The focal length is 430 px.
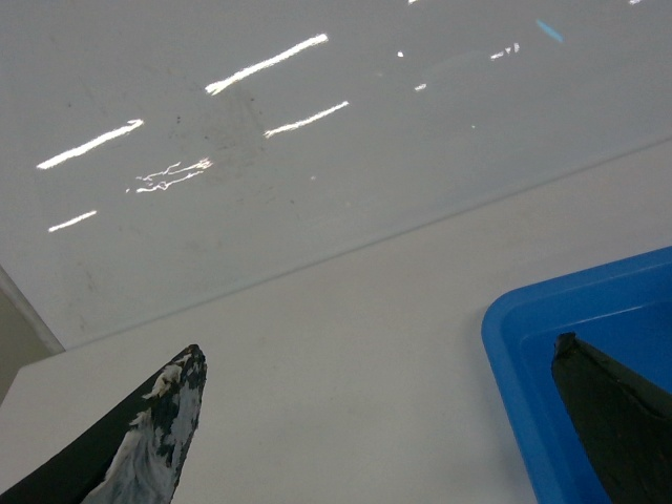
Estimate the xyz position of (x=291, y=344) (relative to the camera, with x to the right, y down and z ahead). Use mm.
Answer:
(-49, 77, 390)

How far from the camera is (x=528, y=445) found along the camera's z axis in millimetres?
232

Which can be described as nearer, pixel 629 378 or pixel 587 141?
pixel 629 378

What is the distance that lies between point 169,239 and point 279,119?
176mm

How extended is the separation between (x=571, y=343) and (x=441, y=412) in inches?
8.72

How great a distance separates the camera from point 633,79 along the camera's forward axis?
1.234 feet

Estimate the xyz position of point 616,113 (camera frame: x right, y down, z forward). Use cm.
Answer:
(25.0, -13.6, 38.8)

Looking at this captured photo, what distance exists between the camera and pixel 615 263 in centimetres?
28.1

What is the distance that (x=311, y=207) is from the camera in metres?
0.435

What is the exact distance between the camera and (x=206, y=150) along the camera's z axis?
414 millimetres

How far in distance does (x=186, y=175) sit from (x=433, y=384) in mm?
306

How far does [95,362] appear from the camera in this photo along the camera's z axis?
0.476m

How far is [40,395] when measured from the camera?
1.555ft

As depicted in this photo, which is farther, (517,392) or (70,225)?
(70,225)

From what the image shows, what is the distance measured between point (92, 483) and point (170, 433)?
0.021 metres

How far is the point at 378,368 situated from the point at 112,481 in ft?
0.940

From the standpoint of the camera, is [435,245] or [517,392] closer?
[517,392]

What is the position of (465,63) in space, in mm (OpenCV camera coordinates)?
(107, -176, 376)

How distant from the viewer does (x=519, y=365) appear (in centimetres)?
28.3

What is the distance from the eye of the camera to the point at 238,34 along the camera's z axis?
371 millimetres

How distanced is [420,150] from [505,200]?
0.095m

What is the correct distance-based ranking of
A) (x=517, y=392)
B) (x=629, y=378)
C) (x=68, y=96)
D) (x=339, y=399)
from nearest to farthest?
1. (x=629, y=378)
2. (x=517, y=392)
3. (x=339, y=399)
4. (x=68, y=96)

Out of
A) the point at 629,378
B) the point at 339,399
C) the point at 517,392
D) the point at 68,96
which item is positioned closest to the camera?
the point at 629,378
